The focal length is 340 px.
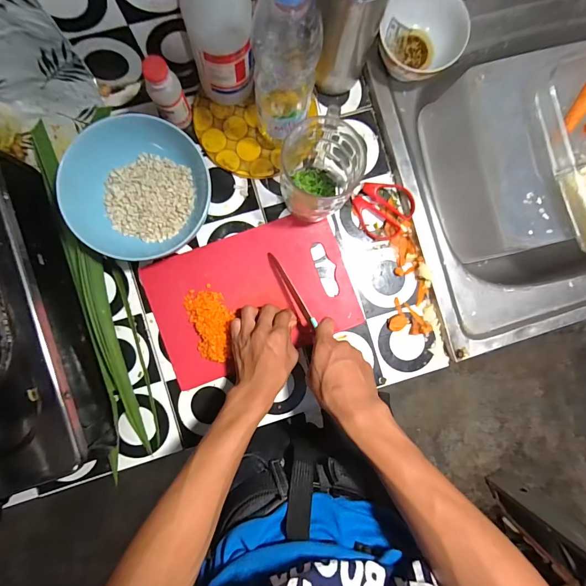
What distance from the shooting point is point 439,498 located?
0.960ft

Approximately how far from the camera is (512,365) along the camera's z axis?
51.18 inches

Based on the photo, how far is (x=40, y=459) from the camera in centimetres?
42.5

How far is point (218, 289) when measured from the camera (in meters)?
0.475

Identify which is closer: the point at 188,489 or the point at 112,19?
the point at 188,489

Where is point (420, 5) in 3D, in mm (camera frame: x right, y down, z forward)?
(166, -372, 436)

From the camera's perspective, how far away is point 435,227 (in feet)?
1.614

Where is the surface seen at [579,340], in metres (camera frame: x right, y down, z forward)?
(1.106, 0.185, 1.302)

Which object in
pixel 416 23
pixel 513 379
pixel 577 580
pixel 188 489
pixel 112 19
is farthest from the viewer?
pixel 513 379

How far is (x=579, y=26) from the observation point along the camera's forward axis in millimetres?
501

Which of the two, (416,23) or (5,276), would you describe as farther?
(416,23)

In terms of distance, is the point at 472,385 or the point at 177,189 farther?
the point at 472,385

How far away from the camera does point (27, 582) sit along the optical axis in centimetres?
107.3

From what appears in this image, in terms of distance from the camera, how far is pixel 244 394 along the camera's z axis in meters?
0.398

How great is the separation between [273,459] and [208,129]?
44.9cm

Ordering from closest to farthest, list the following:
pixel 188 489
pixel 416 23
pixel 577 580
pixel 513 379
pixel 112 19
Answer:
1. pixel 188 489
2. pixel 112 19
3. pixel 416 23
4. pixel 577 580
5. pixel 513 379

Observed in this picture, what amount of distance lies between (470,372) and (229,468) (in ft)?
4.052

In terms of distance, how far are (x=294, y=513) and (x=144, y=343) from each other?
29.1 cm

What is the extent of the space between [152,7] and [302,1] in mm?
207

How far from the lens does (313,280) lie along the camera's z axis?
1.594 ft

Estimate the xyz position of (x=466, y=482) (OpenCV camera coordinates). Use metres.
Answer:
(0.651, 0.713, 1.265)

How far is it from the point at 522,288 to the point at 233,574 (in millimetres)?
512

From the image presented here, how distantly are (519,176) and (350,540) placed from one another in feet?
1.646
